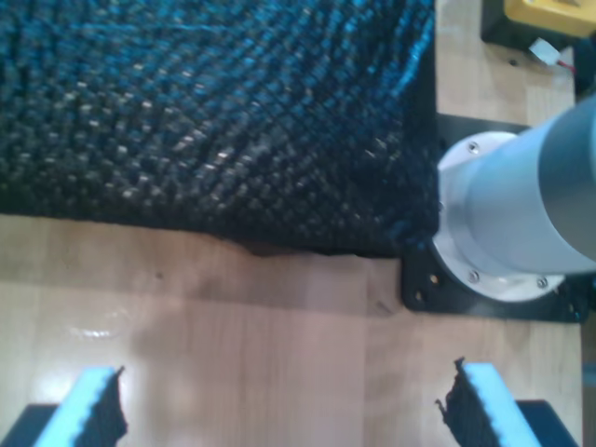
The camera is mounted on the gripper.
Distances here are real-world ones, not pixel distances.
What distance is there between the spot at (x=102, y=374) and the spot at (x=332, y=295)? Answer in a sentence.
The segment joining the spot at (x=102, y=374) and the spot at (x=332, y=295) has a length of 27.9 centimeters.
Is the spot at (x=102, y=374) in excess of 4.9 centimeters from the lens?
yes
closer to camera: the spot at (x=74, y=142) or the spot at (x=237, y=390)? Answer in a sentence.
Of the spot at (x=237, y=390) and the spot at (x=74, y=142), the one nearer the lens is the spot at (x=74, y=142).
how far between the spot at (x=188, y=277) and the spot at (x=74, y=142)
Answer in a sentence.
The Euclidean distance from the spot at (x=188, y=277) to the spot at (x=74, y=142) measures 12.7 centimeters.
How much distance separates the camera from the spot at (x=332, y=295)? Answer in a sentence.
From the viewpoint of this photo, the spot at (x=332, y=295) is 39.3 centimeters away.
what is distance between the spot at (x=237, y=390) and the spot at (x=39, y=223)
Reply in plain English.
Straight-line distance, the spot at (x=237, y=390) to the spot at (x=39, y=223): 16.5 centimeters.
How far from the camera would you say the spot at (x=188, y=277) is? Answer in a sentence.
The estimated depth of the spot at (x=188, y=277) from the camera is 37.5 centimeters.
